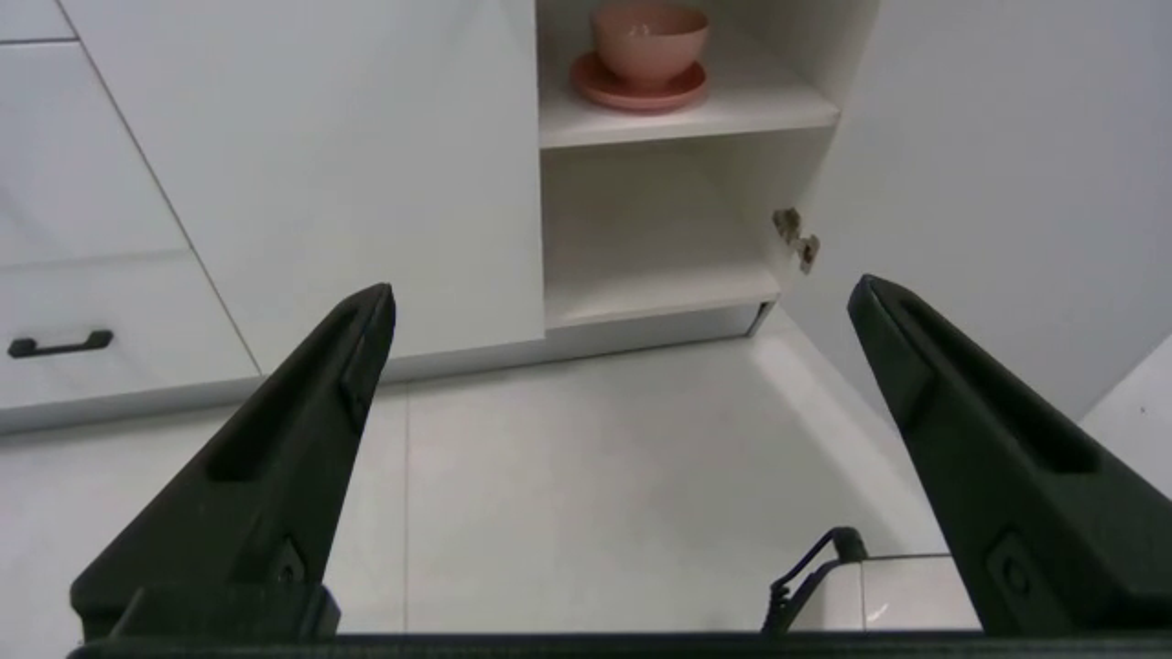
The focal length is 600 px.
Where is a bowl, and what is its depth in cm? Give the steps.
Pixel: (661, 54)
Edge pixels: (596, 46), (702, 46)
Size in pixels = 702 - 596 = 106 px
Real size ≈ 12.7 cm
Depth = focal length · real size / size in pixels = 600 · 12.7 / 106 = 71.9 cm
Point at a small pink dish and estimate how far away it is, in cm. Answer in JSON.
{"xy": [599, 85], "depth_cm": 71.8}
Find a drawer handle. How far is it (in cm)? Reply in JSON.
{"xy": [22, 348], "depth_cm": 68.1}
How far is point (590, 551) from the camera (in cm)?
75.4
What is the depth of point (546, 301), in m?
0.894
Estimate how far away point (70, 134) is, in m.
0.543
